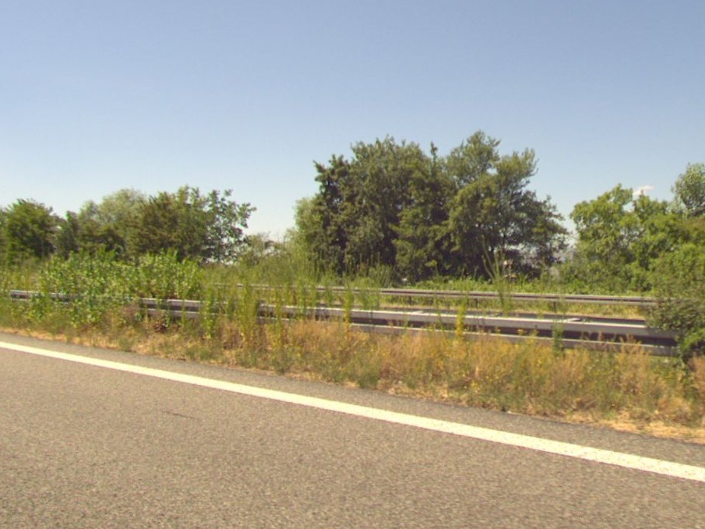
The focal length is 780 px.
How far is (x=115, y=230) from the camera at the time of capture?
7294 centimetres

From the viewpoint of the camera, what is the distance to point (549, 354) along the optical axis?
831cm

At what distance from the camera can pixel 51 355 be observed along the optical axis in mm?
12822

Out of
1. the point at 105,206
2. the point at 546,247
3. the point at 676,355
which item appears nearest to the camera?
the point at 676,355

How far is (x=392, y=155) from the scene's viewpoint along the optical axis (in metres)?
43.3

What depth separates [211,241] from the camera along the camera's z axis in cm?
5908

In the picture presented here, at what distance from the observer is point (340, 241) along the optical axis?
153ft

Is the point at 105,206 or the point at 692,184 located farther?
the point at 105,206

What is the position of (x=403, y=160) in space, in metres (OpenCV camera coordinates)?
(2.90, -5.59, 42.54)

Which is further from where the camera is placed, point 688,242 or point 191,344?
point 688,242

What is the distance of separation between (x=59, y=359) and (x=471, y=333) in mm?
6575

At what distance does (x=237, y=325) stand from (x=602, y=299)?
19157mm

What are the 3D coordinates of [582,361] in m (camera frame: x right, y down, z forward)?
(2.34, 0.96, 7.70)

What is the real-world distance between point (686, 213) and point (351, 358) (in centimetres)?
3101

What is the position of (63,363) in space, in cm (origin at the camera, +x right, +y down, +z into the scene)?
(-415, 140, 1196)

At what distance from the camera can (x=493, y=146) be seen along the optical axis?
4042 cm

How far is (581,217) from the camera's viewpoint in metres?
35.1

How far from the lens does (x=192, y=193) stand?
2928 inches

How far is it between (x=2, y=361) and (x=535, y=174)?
104 feet

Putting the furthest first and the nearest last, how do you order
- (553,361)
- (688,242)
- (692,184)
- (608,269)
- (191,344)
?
(692,184) → (608,269) → (688,242) → (191,344) → (553,361)

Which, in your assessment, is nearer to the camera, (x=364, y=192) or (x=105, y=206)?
(x=364, y=192)

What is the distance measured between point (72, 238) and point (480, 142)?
147 feet

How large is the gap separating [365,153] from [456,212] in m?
7.43
